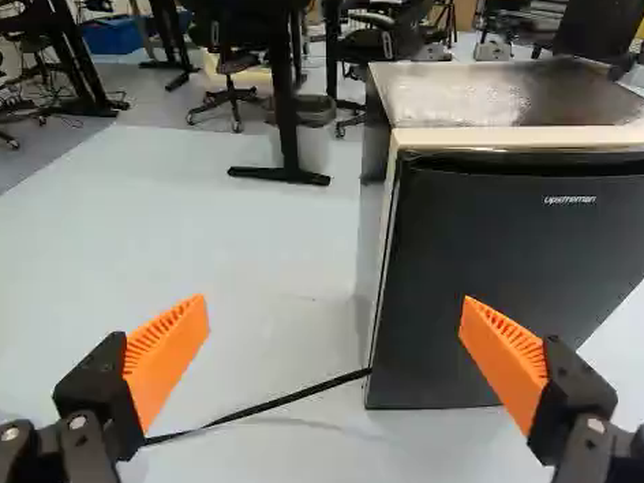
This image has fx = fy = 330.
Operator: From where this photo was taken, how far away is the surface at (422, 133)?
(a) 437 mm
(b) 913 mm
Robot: (a) 437 mm
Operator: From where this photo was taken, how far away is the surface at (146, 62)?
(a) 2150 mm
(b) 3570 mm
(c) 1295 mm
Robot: (b) 3570 mm
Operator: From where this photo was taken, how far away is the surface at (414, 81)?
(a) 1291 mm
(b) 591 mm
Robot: (b) 591 mm
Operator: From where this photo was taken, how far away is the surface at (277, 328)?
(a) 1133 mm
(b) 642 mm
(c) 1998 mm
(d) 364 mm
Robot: (a) 1133 mm
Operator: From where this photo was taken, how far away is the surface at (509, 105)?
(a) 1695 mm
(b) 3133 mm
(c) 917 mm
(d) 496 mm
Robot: (d) 496 mm
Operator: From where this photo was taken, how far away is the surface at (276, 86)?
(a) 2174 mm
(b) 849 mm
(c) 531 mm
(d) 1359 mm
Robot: (d) 1359 mm
